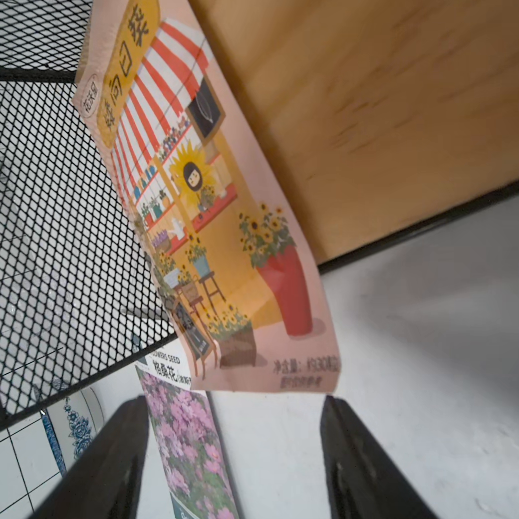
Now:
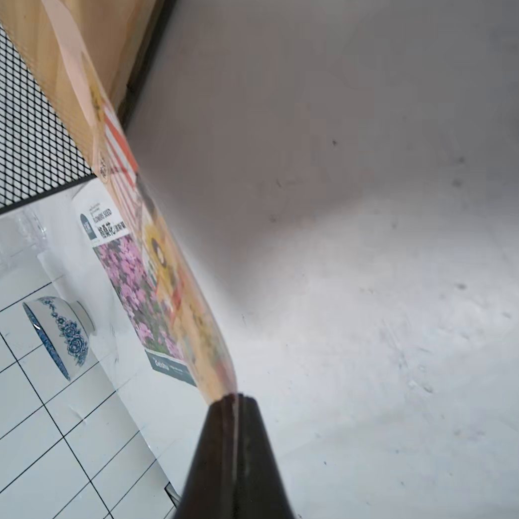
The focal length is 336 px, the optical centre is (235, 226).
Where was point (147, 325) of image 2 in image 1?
[186, 479]
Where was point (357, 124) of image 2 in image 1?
out of view
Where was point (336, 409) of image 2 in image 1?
out of view
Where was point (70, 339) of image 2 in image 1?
[79, 441]
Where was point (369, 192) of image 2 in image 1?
out of view
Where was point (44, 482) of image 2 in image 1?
out of view
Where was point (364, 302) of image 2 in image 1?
out of view
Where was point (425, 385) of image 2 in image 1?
out of view
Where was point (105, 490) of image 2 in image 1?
out of view
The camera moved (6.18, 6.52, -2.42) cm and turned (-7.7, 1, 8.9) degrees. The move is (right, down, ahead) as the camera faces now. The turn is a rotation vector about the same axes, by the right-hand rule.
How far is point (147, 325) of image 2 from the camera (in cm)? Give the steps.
In image 1: (186, 479)
Lens distortion: small, but non-square pixels can throw off triangulation
Estimated depth: about 29.8 cm
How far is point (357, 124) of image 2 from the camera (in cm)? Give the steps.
In image 1: out of view, so can't triangulate
Estimated depth: about 9.8 cm
